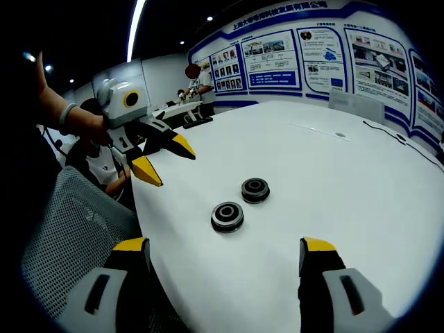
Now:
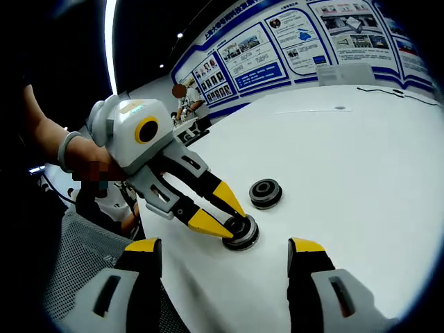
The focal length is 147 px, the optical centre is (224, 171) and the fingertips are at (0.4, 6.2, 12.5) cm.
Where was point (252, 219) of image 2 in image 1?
[240, 209]
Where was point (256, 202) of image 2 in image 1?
[245, 196]
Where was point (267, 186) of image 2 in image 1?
[258, 185]
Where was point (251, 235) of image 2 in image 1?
[237, 221]
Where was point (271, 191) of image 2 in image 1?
[261, 189]
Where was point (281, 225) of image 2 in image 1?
[264, 219]
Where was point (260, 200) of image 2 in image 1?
[250, 194]
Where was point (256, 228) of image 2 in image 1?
[242, 217]
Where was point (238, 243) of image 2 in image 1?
[224, 226]
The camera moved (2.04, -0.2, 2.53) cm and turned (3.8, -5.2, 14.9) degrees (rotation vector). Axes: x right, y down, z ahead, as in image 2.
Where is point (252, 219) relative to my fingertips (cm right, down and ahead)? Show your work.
In image 1: (240, 209)
Lens distortion: small
With the camera's turn undone = (240, 209) rotated by (-3.8, 5.2, -14.9) degrees = (265, 213)
Parallax in x = 265 - 252 = 13 px
Pixels from centre = 265 - 224 = 41 px
Depth = (focal length * move right - pixels from centre * move ahead) / parallax = (147 * 2.04 - 41 * 2.53) / 13 = (299.88 - 103.73) / 13 = 196.15 / 13 = 15.1 cm
Right of the camera ~ 3.0 cm
Down from the camera ~ 5.2 cm
Offset = (right, down, depth) - fingertips = (3.0, 5.2, 15.1) - (0.4, 6.2, 12.5) = (2.6, -1.0, 2.6) cm
Between the fingers? no
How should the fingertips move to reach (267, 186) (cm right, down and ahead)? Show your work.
In image 1: (258, 185)
Lens distortion: small
With the camera's turn undone = (258, 185) rotated by (-3.8, 5.2, -14.9) degrees = (276, 184)
Parallax in x = 276 - 267 = 9 px, too small to triangulate
Depth by eye ~ 18.5 cm
Right of the camera ~ 5.6 cm
Down from the camera ~ 2.0 cm
Offset = (right, down, depth) - fingertips = (5.6, 2.0, 18.5) - (0.4, 6.2, 12.5) = (5.2, -4.2, 6.0) cm
Between the fingers? no
